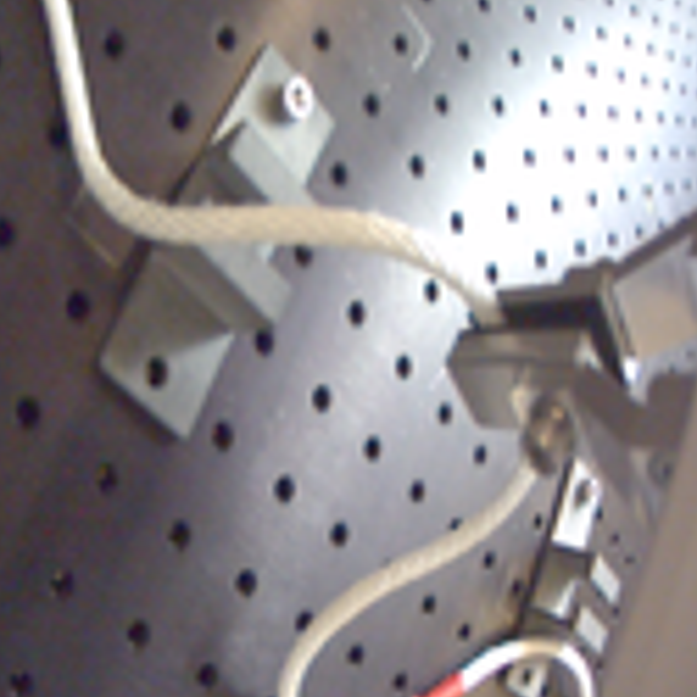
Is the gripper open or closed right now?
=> Looks closed, on the cable.
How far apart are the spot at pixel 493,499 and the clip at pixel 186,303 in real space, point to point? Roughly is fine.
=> 14 cm
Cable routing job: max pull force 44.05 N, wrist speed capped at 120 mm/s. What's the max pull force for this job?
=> 44.05 N
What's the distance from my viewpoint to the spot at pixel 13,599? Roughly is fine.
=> 13 cm
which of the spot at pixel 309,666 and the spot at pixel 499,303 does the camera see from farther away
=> The spot at pixel 309,666
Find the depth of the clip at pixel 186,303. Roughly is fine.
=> 16 cm
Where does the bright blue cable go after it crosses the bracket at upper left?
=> It's beige, not blue; it runs right to the gripper.
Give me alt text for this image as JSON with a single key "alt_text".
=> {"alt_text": "Wrist camera view of a beige braided cable running across metal brackets on a perforated metal board"}
